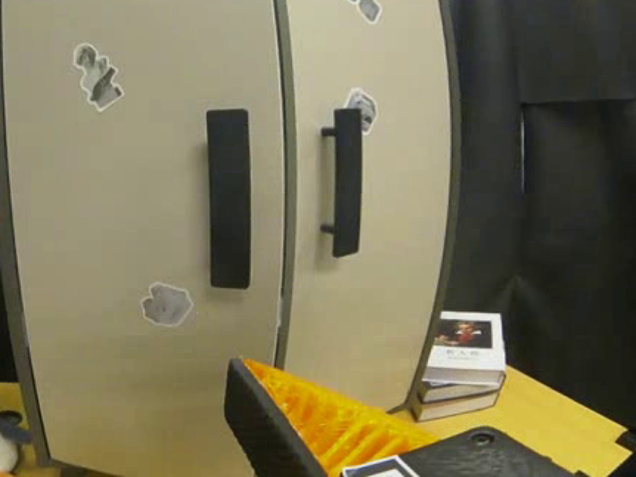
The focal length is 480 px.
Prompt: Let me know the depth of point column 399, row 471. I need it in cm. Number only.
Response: 9.0

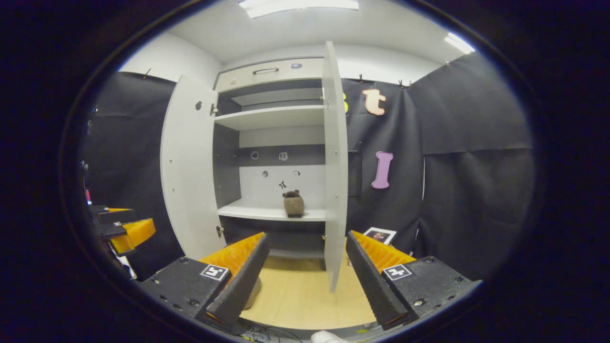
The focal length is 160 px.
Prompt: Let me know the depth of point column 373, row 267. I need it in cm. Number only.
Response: 7.6

